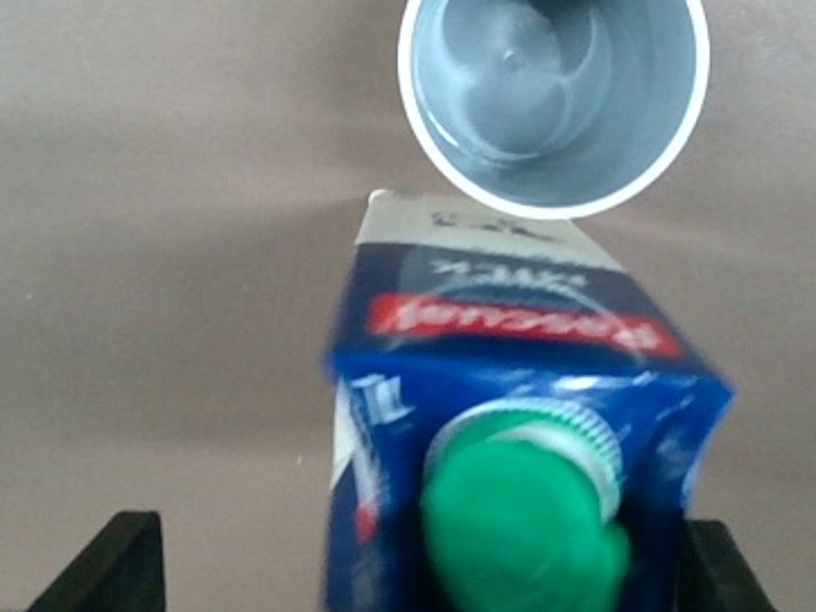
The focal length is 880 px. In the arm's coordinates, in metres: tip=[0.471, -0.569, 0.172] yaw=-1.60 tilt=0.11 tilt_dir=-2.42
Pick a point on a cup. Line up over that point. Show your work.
Cup: at (554, 57)
Going straight down, the gripper lands at: (422, 566)
Offset right in the picture ≈ 0.053 m
Offset up in the picture ≈ 0.099 m
Picture right, in the arm's axes = (cos(yaw), sin(yaw)) = (cos(-1.60), sin(-1.60)) = (-0.029, -1.000)
Picture up, in the arm's axes = (-sin(yaw), cos(yaw)) = (1.000, -0.029)
Move = offset right × picture right + offset up × picture up = 0.053 × (-0.029, -1.000) + 0.099 × (1.000, -0.029) = (0.097, -0.056) m
Goal = tip + move = (0.471, -0.569) + (0.097, -0.056) = (0.568, -0.625) m
Length of the move = √(0.097² + (-0.056)²) = 0.112 m
Already lined up (within 0.02 m)? 0.112 ≥ 0.02, so no
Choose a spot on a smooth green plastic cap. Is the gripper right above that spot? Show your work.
Smooth green plastic cap: at (523, 536)
Going straight down, the gripper lands at: (422, 566)
Offset right in the picture ≈ 0.016 m
Offset up in the picture ≈ 0.019 m
Picture right, in the arm's axes = (cos(yaw), sin(yaw)) = (cos(-1.60), sin(-1.60)) = (-0.029, -1.000)
Picture up, in the arm's axes = (-sin(yaw), cos(yaw)) = (1.000, -0.029)
Move = offset right × picture right + offset up × picture up = 0.016 × (-0.029, -1.000) + 0.019 × (1.000, -0.029) = (0.019, -0.017) m
Goal = tip + move = (0.471, -0.569) + (0.019, -0.017) = (0.490, -0.586) m
Length of the move = √(0.019² + (-0.017)²) = 0.025 m
Lined up (within 0.02 m)? 0.025 ≥ 0.02, so no
